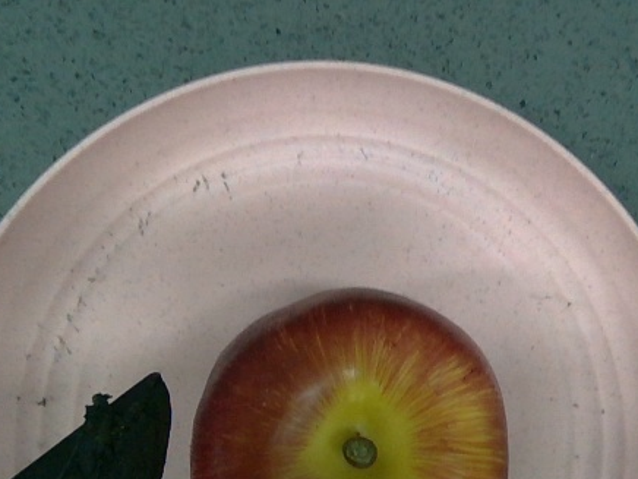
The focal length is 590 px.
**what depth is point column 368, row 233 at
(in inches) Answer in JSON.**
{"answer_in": 8.0}

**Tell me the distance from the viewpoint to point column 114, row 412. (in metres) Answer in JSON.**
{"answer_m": 0.087}

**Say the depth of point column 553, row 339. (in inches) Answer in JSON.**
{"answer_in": 7.6}

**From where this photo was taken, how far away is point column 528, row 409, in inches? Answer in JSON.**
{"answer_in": 7.3}

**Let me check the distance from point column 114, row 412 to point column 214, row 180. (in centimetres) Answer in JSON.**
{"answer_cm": 12.5}

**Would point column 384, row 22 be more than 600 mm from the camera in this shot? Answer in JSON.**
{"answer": false}

